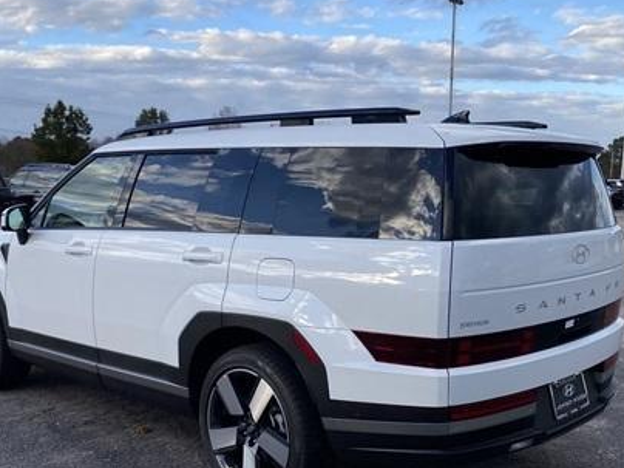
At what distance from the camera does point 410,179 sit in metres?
3.25

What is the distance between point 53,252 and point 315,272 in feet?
7.22

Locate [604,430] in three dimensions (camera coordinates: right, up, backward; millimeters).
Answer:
(1889, -1265, -4844)

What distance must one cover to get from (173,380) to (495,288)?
5.99 ft

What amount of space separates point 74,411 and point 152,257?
5.43 feet

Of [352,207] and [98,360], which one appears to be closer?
[352,207]

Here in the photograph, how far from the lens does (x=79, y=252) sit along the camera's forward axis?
4586 mm

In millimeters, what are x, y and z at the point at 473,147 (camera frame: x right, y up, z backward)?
(692, 369, -3288)

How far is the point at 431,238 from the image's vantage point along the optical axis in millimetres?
3091

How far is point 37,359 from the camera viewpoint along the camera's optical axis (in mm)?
5000

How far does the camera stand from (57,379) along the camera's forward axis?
5873 millimetres

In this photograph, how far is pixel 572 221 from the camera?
12.1 ft

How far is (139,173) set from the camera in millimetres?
4486

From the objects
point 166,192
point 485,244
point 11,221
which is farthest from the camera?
point 11,221

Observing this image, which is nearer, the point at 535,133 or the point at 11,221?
the point at 535,133

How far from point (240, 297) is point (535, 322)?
135 centimetres

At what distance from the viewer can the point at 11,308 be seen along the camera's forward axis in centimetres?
520

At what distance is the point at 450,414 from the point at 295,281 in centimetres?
89

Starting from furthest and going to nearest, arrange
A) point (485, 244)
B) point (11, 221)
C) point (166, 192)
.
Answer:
1. point (11, 221)
2. point (166, 192)
3. point (485, 244)

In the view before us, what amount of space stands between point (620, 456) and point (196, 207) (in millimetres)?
2839

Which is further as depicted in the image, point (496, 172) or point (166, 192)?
point (166, 192)

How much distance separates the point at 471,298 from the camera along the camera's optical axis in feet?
9.99

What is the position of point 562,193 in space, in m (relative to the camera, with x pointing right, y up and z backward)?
(1.21, 0.19, -3.68)
